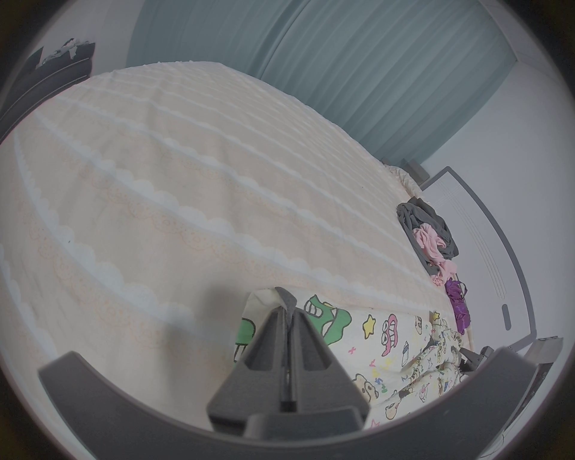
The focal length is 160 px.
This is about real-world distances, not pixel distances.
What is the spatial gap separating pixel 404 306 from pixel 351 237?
6.34 inches

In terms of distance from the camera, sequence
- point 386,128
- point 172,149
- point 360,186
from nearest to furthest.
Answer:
point 172,149
point 360,186
point 386,128

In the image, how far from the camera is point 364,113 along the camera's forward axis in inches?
40.49

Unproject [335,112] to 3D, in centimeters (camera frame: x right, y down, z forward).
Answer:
(40.7, -97.7, 106.6)

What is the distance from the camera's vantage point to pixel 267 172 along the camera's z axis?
0.681 feet

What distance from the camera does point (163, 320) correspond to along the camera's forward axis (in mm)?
73

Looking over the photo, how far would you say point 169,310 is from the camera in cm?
7.9

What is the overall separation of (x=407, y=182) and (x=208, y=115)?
125.5cm

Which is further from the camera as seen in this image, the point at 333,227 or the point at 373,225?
the point at 373,225

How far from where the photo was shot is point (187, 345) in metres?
0.07

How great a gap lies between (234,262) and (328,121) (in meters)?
1.07

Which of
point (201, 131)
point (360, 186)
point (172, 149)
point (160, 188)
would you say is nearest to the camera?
point (160, 188)

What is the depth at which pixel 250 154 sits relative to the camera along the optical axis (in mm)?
213

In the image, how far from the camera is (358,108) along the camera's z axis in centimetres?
100.5

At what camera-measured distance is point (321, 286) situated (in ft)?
0.50

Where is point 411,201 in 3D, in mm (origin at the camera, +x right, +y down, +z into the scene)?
(590, -133, 609)

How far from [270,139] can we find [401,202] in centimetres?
67.1

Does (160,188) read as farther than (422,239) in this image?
No

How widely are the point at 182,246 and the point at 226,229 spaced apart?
4.0 cm

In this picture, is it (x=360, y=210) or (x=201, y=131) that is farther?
(x=360, y=210)

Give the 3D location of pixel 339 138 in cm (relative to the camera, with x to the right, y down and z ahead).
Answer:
(25.8, -44.9, 67.1)

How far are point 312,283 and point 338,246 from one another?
2.94 inches

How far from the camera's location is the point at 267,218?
0.537 ft
